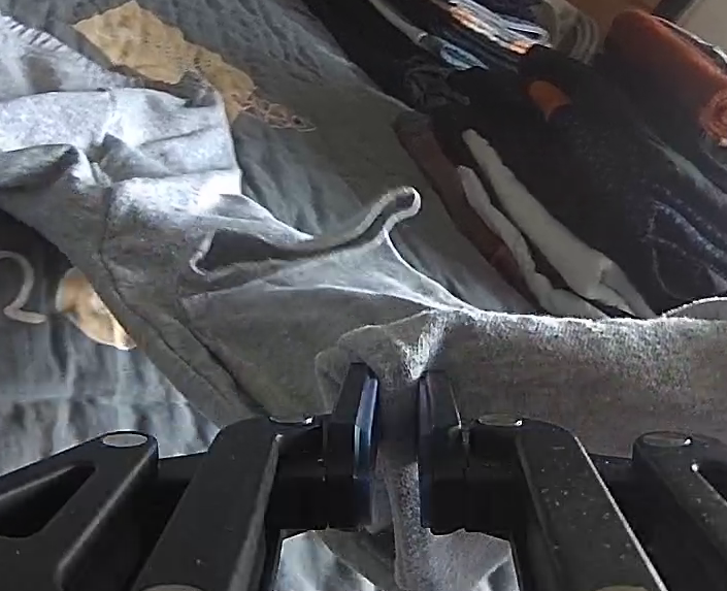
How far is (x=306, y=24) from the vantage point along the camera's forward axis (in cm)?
120.3

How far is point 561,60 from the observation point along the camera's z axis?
0.88 metres

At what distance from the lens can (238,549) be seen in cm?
7.2

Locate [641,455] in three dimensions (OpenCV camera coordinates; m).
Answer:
(0.035, 0.021, 0.091)

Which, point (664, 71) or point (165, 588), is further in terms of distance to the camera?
point (664, 71)

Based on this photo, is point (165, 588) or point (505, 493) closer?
point (165, 588)

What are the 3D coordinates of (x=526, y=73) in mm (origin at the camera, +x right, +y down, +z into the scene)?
(202, -272, 912)

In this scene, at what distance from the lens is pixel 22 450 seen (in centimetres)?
29.1

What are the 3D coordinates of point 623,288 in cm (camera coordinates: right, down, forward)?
(25.0, -0.4, 71.7)

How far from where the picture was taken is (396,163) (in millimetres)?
875

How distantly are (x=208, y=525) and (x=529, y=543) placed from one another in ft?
0.11

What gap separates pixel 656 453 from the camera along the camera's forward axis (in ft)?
0.30

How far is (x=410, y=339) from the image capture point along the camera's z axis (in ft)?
0.50

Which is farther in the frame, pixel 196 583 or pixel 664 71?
pixel 664 71

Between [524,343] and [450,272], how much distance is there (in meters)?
0.53

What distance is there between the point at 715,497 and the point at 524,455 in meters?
0.03

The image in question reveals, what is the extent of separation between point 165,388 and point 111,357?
1.21 inches

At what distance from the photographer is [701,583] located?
69 millimetres

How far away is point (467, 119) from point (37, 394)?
748mm

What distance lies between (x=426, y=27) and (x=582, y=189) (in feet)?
1.75

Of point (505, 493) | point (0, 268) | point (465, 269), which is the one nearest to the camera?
point (505, 493)

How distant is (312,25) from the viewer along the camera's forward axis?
121.8 cm

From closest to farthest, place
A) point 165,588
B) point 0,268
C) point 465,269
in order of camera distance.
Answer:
point 165,588 → point 0,268 → point 465,269
